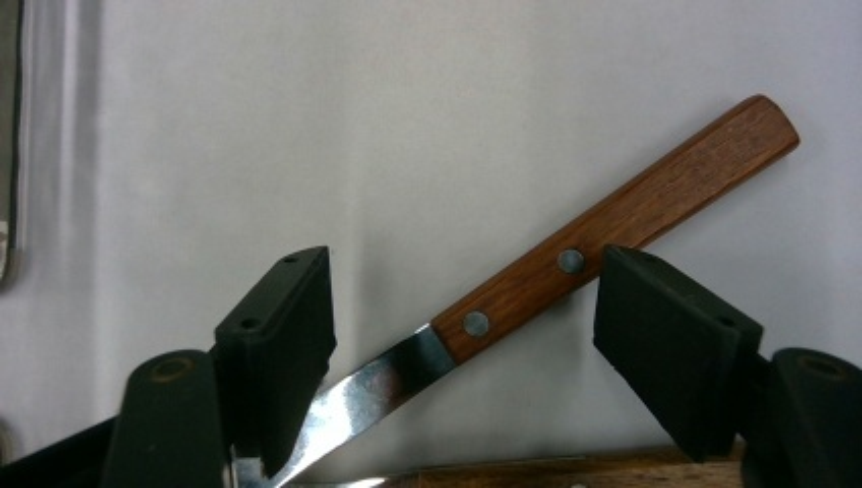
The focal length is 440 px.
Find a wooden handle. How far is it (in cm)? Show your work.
Position in the image: (753, 137)
Edge pixels: (441, 337), (784, 115)
Size in the image = sqrt((784 - 441)^2 + (337 - 115)^2) = 409 px
True size: about 9.6 cm
Depth = focal length * true size / size in the image = 440 * 9.6 / 409 = 10.3 cm
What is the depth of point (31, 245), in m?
0.131
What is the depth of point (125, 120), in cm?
13.0
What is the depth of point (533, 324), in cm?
11.6
